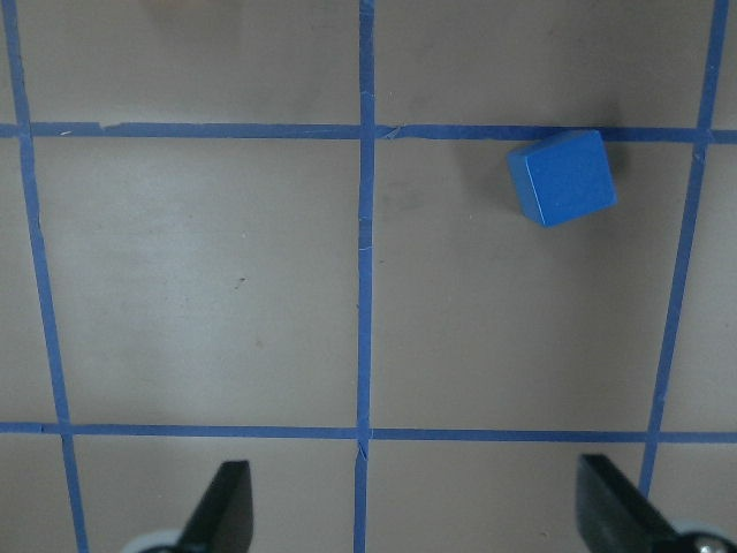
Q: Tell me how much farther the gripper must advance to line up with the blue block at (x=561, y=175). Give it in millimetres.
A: 189 mm
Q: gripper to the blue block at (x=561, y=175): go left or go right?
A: right
